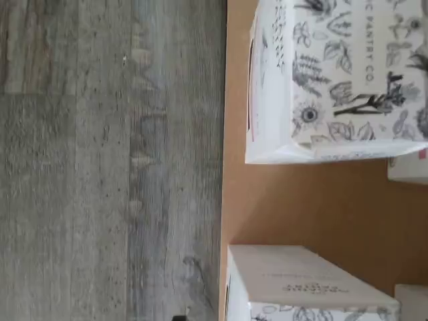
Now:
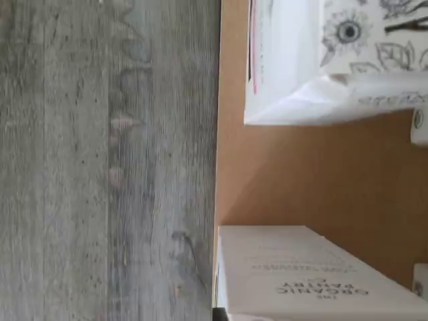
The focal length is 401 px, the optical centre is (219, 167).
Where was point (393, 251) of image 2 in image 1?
[376, 274]
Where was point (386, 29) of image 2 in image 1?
[334, 113]
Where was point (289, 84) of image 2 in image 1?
[275, 142]
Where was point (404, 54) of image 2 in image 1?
[347, 129]
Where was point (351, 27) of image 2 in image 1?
[311, 112]
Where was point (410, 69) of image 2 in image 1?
[351, 139]
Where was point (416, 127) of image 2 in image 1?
[391, 166]
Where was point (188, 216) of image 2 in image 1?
[198, 243]
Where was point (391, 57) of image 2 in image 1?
[338, 131]
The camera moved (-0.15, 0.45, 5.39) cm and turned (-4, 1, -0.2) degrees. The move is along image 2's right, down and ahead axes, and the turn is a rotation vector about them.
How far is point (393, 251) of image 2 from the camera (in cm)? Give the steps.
In image 1: (376, 274)
Lens distortion: small
With the camera's turn undone = (376, 274) rotated by (4, -1, 0.2) degrees = (365, 244)
Disparity in x = 365 − 393 = -28 px
Pixels from centre = 365 − 219 = 146 px
Depth = (focal length × move right − pixels from centre × move ahead) ÷ disparity = (401 × (-0.15) − 146 × 5.39) ÷ (-28) = (-60.15 − 786.94) ÷ (-28) = -847.09 ÷ (-28) = 30.3 cm
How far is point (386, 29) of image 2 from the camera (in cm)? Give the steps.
In image 1: (334, 113)
Lens distortion: small
With the camera's turn undone = (334, 113) rotated by (4, -1, 0.2) degrees = (328, 85)
Disparity in x = 328 − 386 = -58 px
Pixels from centre = 328 − 219 = 109 px
Depth = (focal length × move right − pixels from centre × move ahead) ÷ disparity = (401 × (-0.15) − 109 × 5.39) ÷ (-58) = (-60.15 − 587.51) ÷ (-58) = -647.66 ÷ (-58) = 11.2 cm
